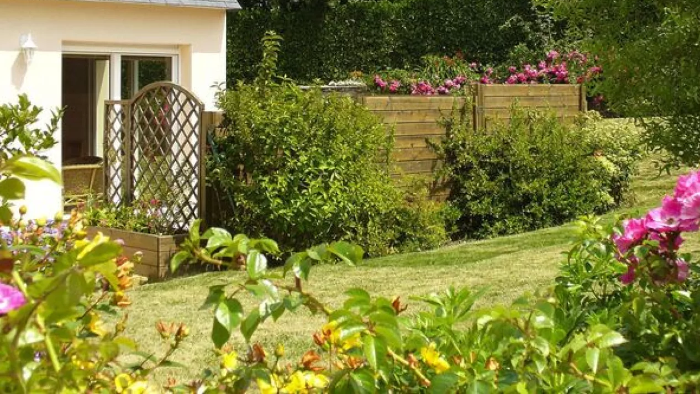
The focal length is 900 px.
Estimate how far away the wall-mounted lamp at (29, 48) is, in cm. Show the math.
Edges: (22, 35), (31, 63)
Physical span ≈ 36.0 cm
Span in pixels = √((31 − 22)² + (63 − 35)²) = 29 px
Distance from the camera = focal length × physical span / span in pixels = 900 × 36.0 / 29 = 1117.2 cm
